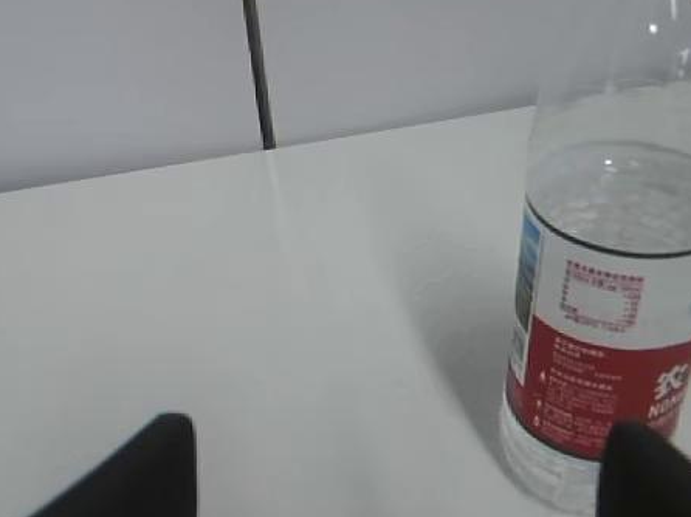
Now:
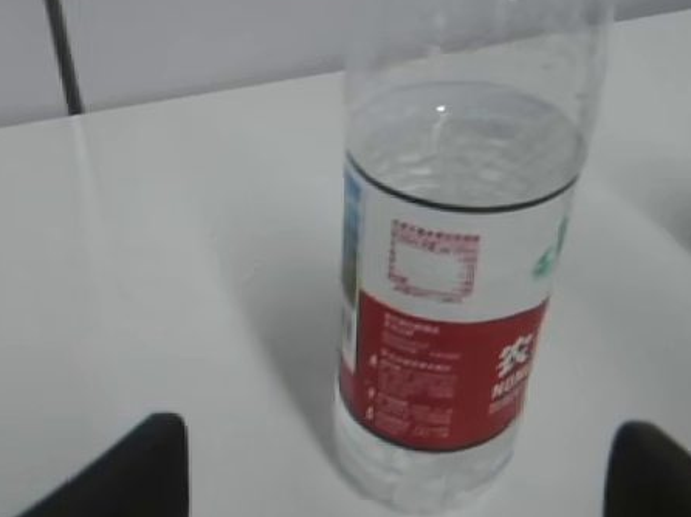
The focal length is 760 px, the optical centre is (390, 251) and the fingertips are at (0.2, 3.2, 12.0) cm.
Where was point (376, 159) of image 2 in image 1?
[551, 205]
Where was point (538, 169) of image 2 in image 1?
out of view
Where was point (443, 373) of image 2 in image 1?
[605, 392]
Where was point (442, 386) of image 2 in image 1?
[603, 403]
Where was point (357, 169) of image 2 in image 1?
[536, 216]
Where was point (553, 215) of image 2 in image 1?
out of view
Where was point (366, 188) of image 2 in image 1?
[545, 232]
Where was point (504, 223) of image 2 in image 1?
[666, 268]
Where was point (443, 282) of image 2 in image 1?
[609, 314]
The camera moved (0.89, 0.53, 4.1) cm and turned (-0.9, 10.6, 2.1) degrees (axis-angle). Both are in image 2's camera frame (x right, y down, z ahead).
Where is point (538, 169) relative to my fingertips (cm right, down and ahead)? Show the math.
Match in image 1: out of view, so can't triangulate
Estimated depth ≈ 17.4 cm
Right of the camera = (x − centre x) × depth / focal length = (538 − 390) × 17.4 / 760 = 3.4 cm
Down from the camera = (y − centre y) × depth / focal length = (169 − 251) × 17.4 / 760 = -1.9 cm
Offset = (right, down, depth) − fingertips = (3.4, -1.9, 17.4) − (0.2, 3.2, 12.0) = (3.2, -5.1, 5.4) cm
Between the fingers? no
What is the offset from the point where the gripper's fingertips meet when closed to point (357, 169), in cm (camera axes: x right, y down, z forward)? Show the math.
Match in image 1: (536, 216)
Lens distortion: small
Without the rotation = (536, 216) rotated by (0.9, -10.6, -2.1) degrees = (392, 202)
Parallax in x = 392 − 357 = 35 px
Pixels from centre = 392 − 390 = 2 px
Depth = (focal length × move right − pixels from centre × move ahead) / parallax = (760 × 0.89 − 2 × 4.1) / 35 = (676.4 − 8.2) / 35 = 668.2 / 35 = 19.1 cm
Right of the camera = (x − centre x) × depth / focal length = (357 − 390) × 19.1 / 760 = -0.8 cm
Down from the camera = (y − centre y) × depth / focal length = (169 − 251) × 19.1 / 760 = -2.1 cm
Offset = (right, down, depth) − fingertips = (-0.8, -2.1, 19.1) − (0.2, 3.2, 12.0) = (-1.0, -5.3, 7.1) cm
Between the fingers? no
